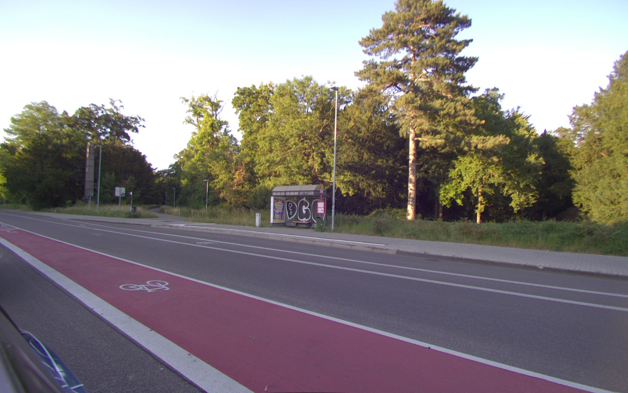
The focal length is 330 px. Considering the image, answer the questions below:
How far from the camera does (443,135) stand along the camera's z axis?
31154mm

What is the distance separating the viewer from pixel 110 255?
32.1ft

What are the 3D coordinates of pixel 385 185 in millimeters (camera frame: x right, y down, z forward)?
(10522, -1342, 44721)

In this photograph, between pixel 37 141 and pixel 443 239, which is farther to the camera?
pixel 37 141

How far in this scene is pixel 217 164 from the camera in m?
41.4

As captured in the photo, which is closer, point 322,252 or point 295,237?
point 322,252

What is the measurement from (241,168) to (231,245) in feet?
82.7

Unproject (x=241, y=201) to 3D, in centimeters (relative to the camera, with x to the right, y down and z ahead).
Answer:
(-775, 71, 3736)

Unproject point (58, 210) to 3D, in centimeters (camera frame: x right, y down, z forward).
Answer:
(-3784, 225, 4926)

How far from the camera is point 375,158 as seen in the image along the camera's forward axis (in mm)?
47042

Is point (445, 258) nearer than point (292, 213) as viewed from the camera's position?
Yes

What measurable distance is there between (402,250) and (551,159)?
52966 mm

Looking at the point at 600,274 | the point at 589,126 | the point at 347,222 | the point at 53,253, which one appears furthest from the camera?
the point at 589,126

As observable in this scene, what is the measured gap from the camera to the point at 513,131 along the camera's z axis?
37569 mm

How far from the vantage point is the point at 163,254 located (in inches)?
400

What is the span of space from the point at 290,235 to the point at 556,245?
1155 cm

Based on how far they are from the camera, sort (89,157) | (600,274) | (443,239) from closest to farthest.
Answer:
(600,274), (443,239), (89,157)

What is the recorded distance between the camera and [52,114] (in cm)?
6484

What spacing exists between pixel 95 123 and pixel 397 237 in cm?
6674

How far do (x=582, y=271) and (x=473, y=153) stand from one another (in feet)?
111

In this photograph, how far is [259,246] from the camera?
1338 cm

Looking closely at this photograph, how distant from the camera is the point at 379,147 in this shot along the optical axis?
49305 millimetres

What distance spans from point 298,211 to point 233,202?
1641 centimetres
